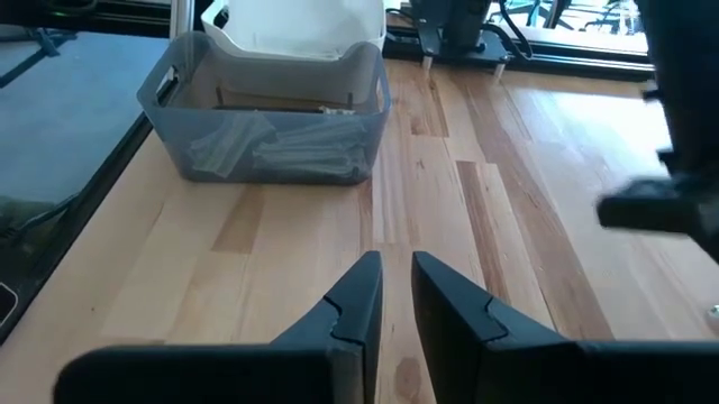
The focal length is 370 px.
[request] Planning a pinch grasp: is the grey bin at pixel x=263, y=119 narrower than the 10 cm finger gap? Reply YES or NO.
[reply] NO.
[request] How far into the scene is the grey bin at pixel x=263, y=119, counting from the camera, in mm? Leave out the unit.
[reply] 284
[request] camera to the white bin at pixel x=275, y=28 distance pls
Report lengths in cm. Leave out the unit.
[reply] 48.6
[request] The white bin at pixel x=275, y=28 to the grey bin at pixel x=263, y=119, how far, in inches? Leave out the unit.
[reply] 10.5
